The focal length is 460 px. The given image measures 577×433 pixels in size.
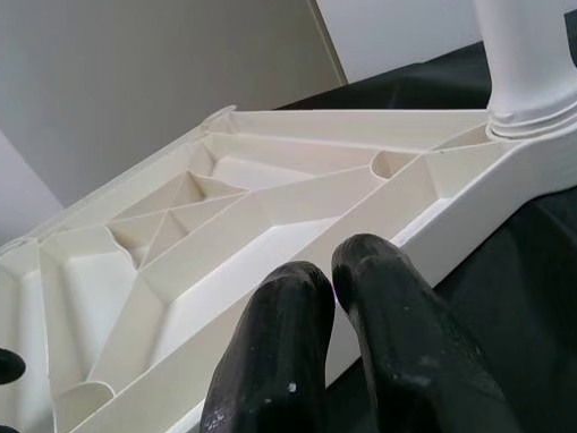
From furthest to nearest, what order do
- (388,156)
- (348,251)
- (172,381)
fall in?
(388,156)
(172,381)
(348,251)

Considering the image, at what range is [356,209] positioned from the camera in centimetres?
20.2

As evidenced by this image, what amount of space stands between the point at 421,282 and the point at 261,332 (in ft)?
0.089

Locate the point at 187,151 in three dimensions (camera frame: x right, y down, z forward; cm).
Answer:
(-10.5, -6.7, 48.0)

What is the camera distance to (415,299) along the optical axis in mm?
68

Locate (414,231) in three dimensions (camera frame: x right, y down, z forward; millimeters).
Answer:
(50, 6, 183)

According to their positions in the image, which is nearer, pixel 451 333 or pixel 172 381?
pixel 451 333

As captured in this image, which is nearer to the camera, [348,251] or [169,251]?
[348,251]

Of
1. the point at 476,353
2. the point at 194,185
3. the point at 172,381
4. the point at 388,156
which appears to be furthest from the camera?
the point at 194,185

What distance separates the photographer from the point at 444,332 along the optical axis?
2.49 inches

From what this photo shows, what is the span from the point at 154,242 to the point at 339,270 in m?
0.236

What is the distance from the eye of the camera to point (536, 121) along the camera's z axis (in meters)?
0.192

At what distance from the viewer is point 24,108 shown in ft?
2.894

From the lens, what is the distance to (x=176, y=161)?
1.548ft

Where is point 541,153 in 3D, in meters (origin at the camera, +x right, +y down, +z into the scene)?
(0.108, -0.027, 0.195)

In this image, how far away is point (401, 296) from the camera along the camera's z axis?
6.9 centimetres

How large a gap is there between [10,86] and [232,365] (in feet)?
3.238

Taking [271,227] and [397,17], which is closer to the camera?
[271,227]

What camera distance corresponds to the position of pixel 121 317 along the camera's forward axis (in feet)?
0.783

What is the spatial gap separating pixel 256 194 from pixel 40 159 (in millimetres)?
780

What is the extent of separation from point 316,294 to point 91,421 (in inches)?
5.01

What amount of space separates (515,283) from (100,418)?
0.163 meters

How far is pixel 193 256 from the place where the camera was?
10.96 inches
